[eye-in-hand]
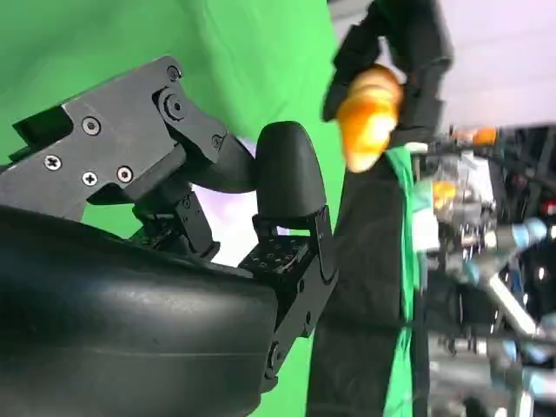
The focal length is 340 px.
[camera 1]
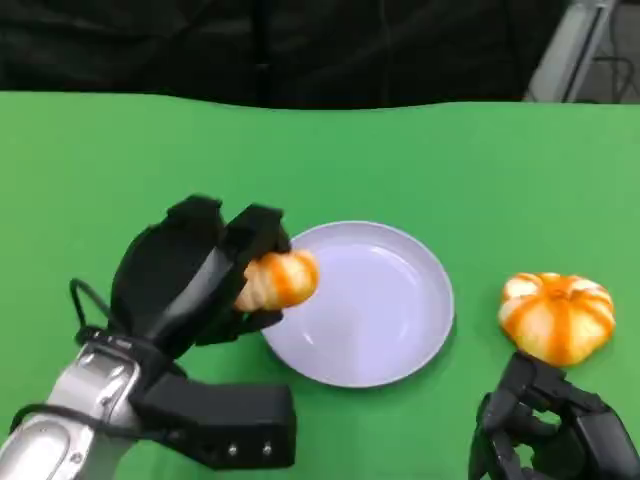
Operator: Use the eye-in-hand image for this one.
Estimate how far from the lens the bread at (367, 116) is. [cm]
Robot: 20.9 cm.
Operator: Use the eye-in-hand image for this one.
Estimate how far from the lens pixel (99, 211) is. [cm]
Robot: 21.5 cm.
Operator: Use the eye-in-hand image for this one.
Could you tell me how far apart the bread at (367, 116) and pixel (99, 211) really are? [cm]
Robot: 17.9 cm.
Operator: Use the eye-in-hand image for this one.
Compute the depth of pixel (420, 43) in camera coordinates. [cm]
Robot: 20.9 cm.
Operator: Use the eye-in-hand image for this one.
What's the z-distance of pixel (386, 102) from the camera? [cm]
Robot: 21.2 cm.
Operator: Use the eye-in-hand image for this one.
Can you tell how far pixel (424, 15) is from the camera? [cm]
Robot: 20.7 cm.
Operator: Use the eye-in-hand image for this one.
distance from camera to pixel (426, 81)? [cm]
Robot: 21.3 cm.
